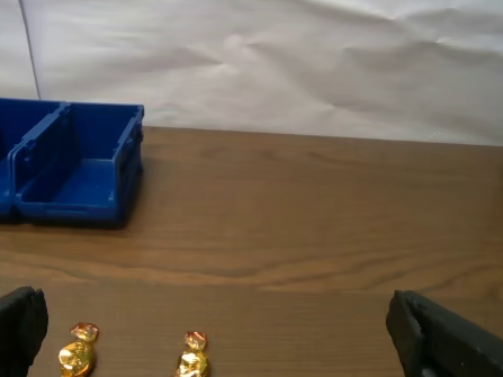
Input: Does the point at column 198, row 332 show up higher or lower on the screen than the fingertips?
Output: lower
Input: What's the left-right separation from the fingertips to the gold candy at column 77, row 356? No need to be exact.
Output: left by 97 mm
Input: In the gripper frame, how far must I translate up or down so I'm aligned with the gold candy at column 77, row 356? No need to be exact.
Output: down by 144 mm
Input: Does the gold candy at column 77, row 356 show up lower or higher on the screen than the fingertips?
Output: lower
